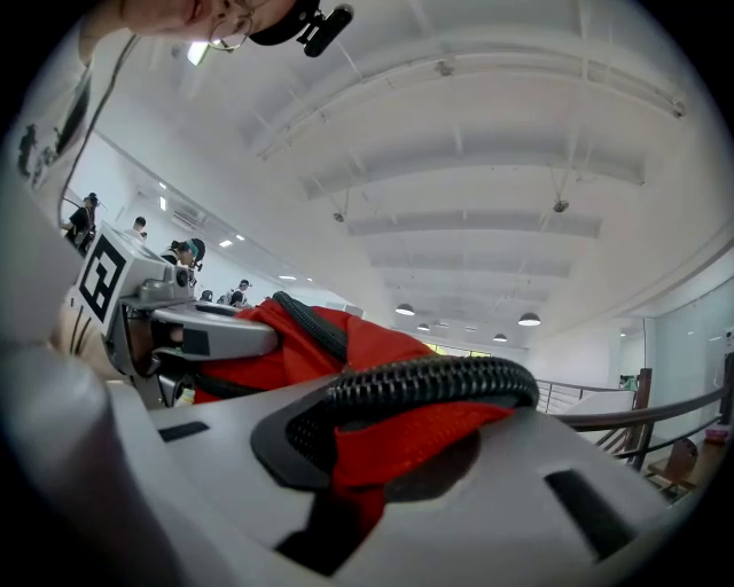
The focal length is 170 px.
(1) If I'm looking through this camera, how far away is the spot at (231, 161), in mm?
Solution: I'd say 2034 mm.
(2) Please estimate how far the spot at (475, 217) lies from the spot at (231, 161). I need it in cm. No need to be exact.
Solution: About 452 cm.
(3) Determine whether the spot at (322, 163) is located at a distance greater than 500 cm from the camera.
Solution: Nope
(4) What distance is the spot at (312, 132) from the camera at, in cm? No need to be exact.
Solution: Close to 198 cm.
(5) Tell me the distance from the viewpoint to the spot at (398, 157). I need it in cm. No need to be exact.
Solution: 221 cm, roughly.
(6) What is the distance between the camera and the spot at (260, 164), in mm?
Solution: That's 2386 mm.
